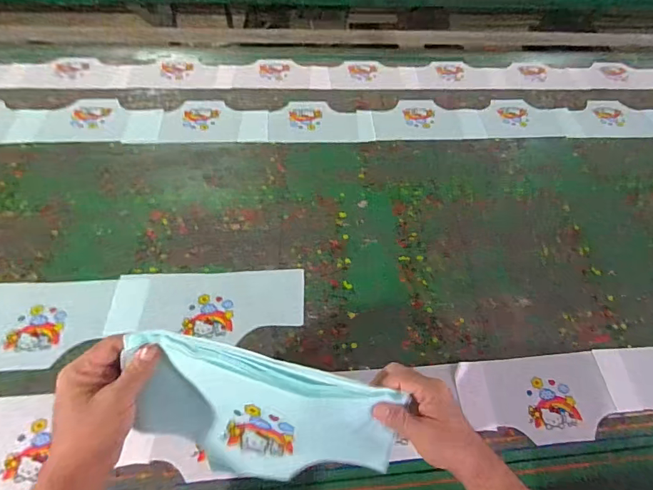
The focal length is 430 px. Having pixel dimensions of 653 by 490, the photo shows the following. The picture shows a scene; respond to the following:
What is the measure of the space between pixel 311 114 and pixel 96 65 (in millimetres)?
567

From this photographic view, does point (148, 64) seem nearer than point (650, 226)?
No

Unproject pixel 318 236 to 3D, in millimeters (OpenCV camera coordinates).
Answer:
(-11, -15, 832)

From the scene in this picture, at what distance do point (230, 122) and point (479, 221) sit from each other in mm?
610

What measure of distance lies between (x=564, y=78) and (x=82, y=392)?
51.45 inches

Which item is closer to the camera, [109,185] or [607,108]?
[109,185]

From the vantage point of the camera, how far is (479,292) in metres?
0.740

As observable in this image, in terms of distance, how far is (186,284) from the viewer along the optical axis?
77.6cm

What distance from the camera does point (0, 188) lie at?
92.4 centimetres

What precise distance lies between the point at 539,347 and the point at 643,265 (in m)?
0.293

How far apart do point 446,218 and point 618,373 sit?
0.403m

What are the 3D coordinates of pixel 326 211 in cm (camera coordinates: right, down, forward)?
(0.5, -6.5, 86.5)

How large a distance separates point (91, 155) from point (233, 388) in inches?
28.00

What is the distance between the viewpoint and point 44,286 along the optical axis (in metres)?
0.784

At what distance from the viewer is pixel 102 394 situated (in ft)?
1.459

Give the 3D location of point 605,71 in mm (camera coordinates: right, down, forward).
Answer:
(814, -507, 1195)

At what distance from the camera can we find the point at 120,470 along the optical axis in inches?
23.17

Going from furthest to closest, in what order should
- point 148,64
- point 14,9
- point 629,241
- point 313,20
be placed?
point 313,20 > point 14,9 > point 148,64 > point 629,241

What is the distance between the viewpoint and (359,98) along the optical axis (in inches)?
43.65

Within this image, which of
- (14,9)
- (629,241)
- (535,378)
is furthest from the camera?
(14,9)

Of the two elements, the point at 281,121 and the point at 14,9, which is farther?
the point at 14,9

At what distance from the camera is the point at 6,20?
5.693ft

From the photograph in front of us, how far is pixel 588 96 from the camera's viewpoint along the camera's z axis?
44.42 inches
